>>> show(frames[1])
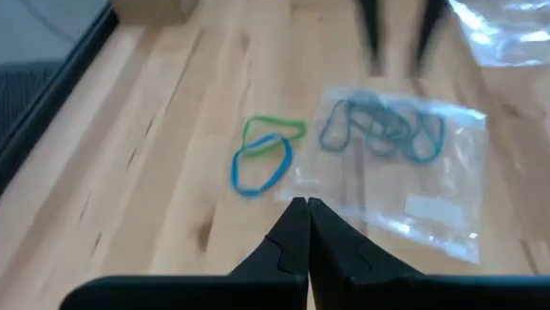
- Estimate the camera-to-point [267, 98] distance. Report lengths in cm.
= 35.0
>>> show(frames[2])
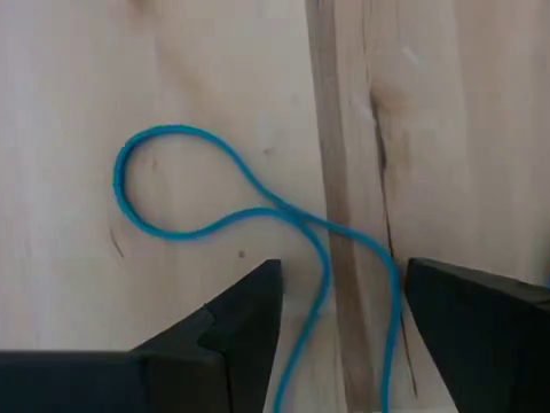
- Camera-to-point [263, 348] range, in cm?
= 8.5
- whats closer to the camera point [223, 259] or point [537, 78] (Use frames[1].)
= point [223, 259]
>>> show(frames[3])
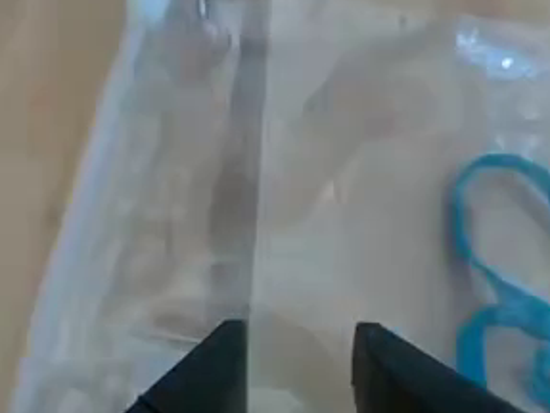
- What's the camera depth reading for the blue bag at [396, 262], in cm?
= 15.0
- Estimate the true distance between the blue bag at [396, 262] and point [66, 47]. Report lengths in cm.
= 10.1
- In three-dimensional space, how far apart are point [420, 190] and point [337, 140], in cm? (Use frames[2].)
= 2.7
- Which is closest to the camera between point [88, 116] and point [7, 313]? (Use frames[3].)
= point [7, 313]
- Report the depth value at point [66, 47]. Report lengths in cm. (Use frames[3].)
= 16.2
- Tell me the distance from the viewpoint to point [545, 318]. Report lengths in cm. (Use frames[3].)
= 14.9
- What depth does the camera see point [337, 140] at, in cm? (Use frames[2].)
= 10.3
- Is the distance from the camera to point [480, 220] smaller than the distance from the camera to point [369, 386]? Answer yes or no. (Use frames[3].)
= no
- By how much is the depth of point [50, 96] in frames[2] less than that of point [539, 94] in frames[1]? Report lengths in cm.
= 19.9
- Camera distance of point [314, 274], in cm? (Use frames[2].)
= 10.3
